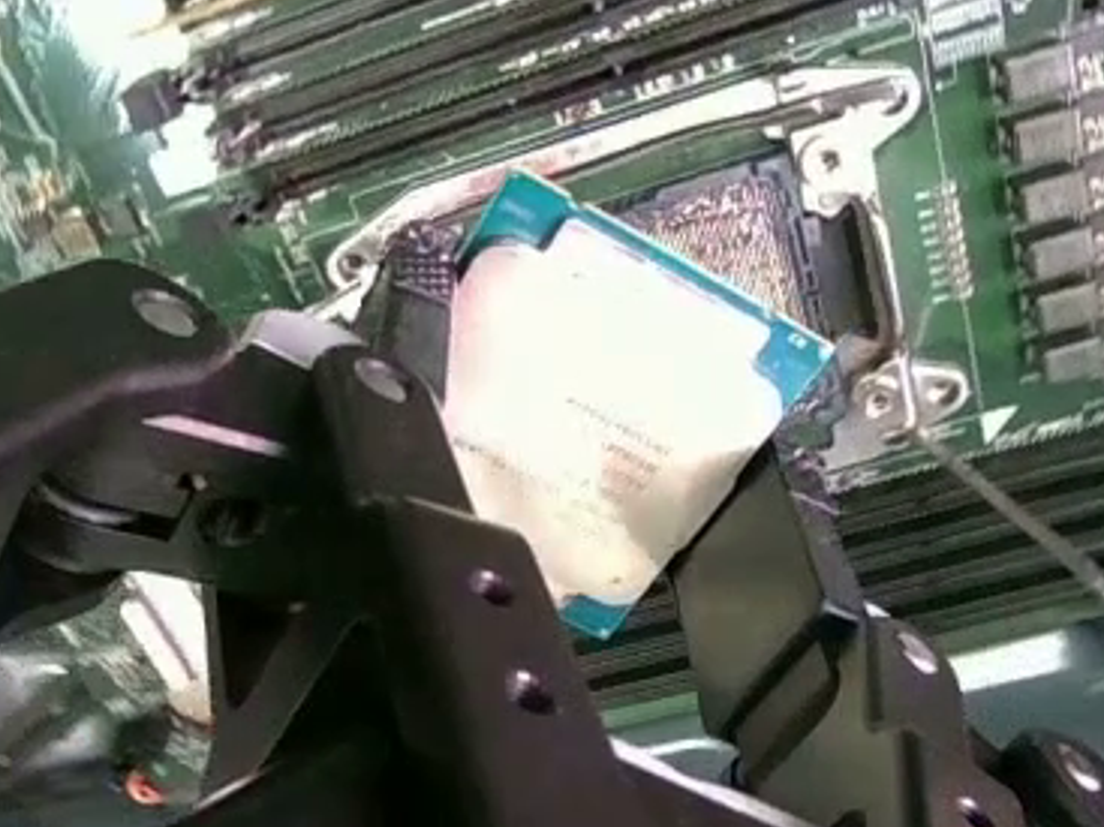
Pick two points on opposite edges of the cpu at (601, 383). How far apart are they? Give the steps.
Physical span ≈ 4.6 cm
Endpoints: (463, 241), (719, 504)
Span in the image = √((719 − 463)² + (504 − 241)²) = 367 px
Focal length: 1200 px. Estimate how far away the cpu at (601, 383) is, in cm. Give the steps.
Depth = focal length × physical span / span in the image = 1200 × 4.6 / 367 = 15.0 cm
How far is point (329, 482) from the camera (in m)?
0.099
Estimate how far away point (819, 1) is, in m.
0.184
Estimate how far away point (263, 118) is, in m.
0.194
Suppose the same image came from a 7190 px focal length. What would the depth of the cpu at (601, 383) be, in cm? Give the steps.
Depth = focal length × physical span / span in the image = 7190 × 4.6 / 367 = 90.1 cm
